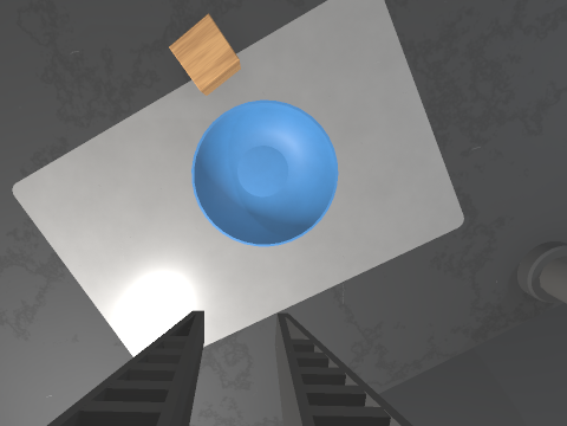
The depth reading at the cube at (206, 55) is 0.33 meters.
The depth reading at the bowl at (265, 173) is 0.42 meters.
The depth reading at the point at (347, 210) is 0.45 meters.
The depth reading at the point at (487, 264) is 0.49 meters.
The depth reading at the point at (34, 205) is 0.40 meters.
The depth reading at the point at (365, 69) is 0.40 meters.
